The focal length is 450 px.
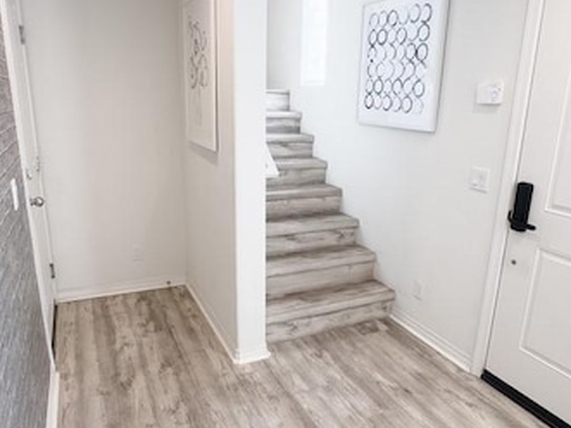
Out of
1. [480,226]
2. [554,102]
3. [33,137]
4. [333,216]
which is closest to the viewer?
[554,102]

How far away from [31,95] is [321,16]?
2.30 m

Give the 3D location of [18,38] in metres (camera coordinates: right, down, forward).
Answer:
(-1.45, -0.95, 2.52)

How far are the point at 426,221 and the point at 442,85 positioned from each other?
77cm

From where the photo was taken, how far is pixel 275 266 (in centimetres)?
288

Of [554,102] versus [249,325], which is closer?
[554,102]

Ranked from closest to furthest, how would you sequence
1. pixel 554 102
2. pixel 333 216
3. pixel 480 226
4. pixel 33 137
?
pixel 554 102 → pixel 480 226 → pixel 33 137 → pixel 333 216

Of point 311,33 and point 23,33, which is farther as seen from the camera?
point 311,33

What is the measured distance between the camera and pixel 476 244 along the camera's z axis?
90.9 inches

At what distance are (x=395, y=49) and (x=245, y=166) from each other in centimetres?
125

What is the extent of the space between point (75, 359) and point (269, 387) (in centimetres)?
112

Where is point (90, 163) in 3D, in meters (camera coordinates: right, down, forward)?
(-1.31, -0.34, 3.08)

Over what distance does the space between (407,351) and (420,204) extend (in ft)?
2.87

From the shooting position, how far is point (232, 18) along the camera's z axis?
81.8 inches

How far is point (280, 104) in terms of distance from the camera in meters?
4.26

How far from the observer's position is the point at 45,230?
2.89 metres

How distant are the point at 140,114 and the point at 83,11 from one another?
2.27 feet

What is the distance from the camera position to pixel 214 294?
2816 mm

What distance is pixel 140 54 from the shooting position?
304 centimetres

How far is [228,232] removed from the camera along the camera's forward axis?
2423 millimetres

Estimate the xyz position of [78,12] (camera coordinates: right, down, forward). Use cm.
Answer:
(-128, -124, 286)

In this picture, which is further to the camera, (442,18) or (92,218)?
(92,218)

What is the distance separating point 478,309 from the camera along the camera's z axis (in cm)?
233
